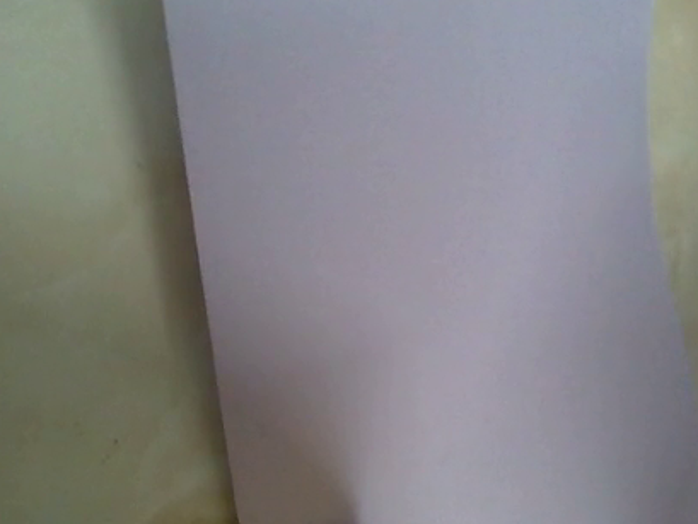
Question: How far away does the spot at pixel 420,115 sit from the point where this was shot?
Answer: About 3.8 in

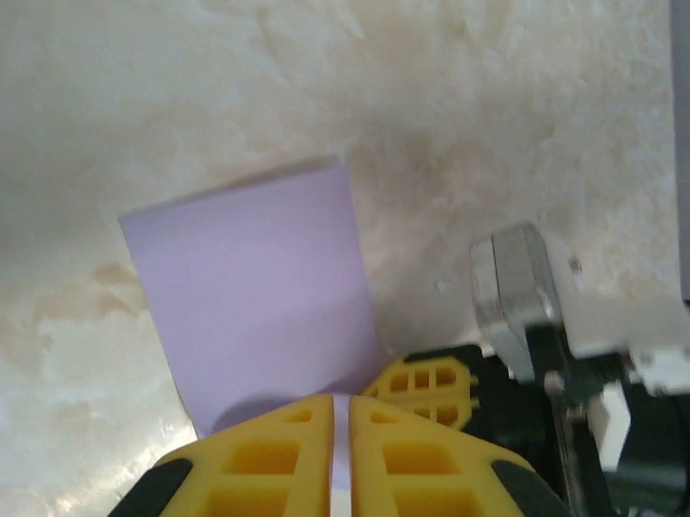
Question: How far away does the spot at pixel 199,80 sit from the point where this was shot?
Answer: About 6.4 in

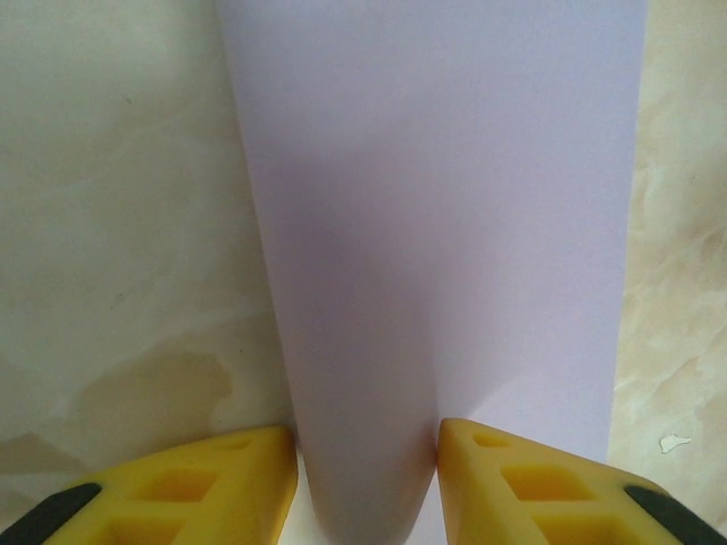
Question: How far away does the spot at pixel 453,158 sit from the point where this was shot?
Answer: About 3.4 in

